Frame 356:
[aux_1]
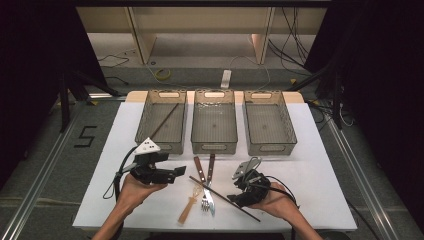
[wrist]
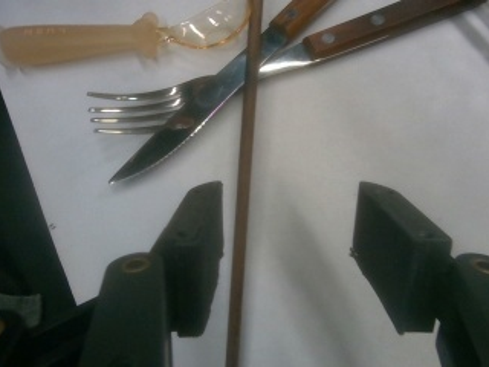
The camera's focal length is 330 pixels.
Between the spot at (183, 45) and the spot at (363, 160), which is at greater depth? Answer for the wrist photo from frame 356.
The spot at (183, 45).

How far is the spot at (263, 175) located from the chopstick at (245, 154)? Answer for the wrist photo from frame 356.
About 1.3 centimeters.

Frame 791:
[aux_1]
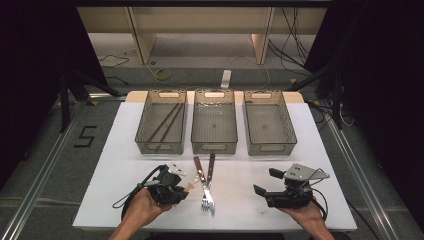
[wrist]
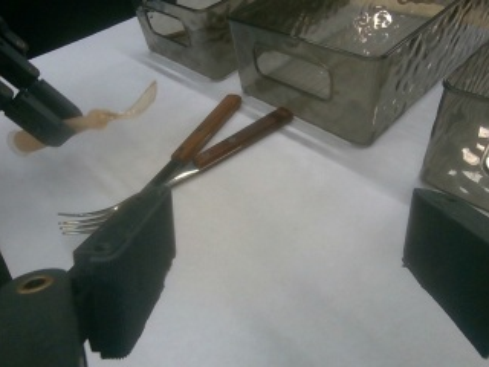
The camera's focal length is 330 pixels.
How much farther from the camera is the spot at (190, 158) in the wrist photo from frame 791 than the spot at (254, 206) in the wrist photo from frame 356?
12.8 centimeters.

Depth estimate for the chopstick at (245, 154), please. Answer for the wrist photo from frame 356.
About 15.2 centimeters.

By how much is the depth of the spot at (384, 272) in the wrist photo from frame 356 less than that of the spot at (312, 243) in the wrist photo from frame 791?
13.0 centimeters.

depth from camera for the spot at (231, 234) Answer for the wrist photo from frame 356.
About 14.6 centimeters.

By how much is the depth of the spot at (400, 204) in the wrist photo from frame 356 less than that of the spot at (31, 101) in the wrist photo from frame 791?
14.9 centimeters.

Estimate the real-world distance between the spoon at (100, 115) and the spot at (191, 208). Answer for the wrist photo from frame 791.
About 9.7 centimeters.

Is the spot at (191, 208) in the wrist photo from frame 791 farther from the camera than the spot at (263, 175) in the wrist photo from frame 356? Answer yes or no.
Yes.

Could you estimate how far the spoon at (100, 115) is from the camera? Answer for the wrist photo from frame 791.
About 25.1 centimeters.

